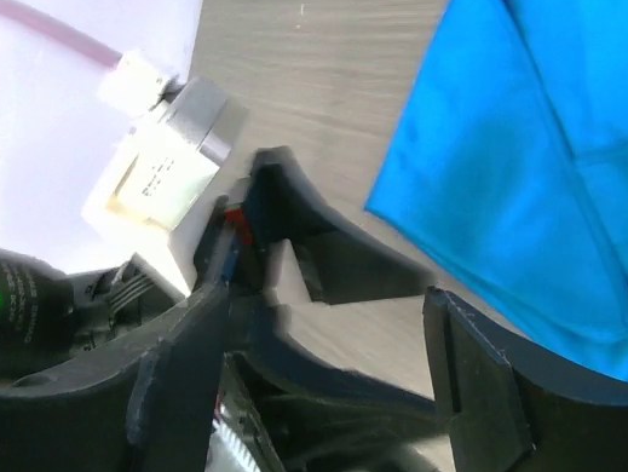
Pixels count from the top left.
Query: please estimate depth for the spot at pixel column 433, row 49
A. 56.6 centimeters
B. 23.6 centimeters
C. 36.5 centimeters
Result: C. 36.5 centimeters
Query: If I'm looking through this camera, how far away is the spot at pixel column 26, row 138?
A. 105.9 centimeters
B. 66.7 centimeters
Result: B. 66.7 centimeters
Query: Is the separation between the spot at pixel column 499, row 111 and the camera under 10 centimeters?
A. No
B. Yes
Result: A. No
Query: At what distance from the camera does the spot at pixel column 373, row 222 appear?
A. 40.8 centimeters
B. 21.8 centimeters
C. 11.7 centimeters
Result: A. 40.8 centimeters
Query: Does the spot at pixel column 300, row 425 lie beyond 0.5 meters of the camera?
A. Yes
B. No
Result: B. No
